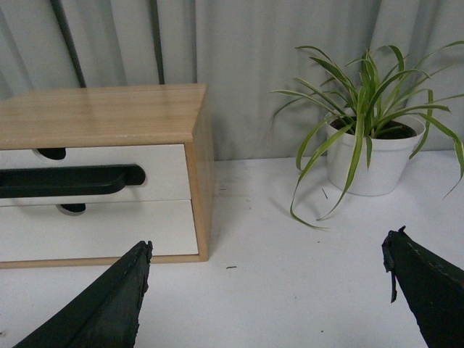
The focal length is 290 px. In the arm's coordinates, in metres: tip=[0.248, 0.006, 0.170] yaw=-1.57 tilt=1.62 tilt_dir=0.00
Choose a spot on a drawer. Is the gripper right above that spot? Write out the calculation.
Drawer: at (163, 170)
Going straight down, the gripper lands: below the picture
Offset right in the picture ≈ -0.094 m
Offset up in the picture ≈ 0.235 m
Picture right, in the arm's axes = (cos(yaw), sin(yaw)) = (cos(-1.57), sin(-1.57)) = (0.001, -1.000)
Picture up, in the arm's axes = (-sin(yaw), cos(yaw)) = (1.000, 0.001)
Move = offset right × picture right + offset up × picture up = -0.094 × (0.001, -1.000) + 0.235 × (1.000, 0.001) = (0.235, 0.094) m
New position = tip + move = (0.248, 0.006) + (0.235, 0.094) = (0.483, 0.100) m
Length of the move = √(0.235² + 0.094²) = 0.253 m
Lined up (within 0.02 m)? 0.253 ≥ 0.02, so no
